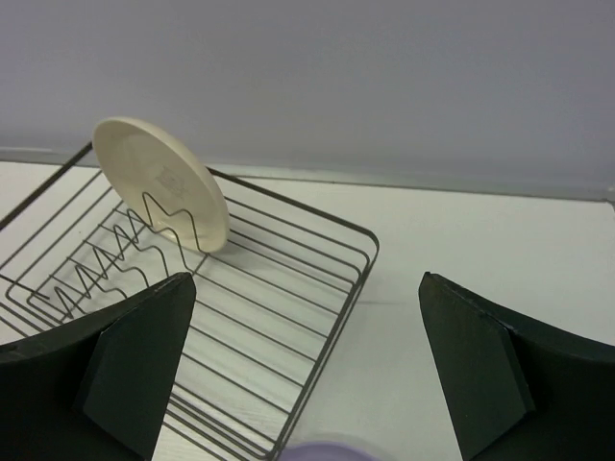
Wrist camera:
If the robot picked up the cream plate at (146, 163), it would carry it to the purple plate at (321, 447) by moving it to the right in the frame.
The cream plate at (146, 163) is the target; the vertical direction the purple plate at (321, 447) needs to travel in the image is up.
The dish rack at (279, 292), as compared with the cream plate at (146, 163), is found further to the right in the image.
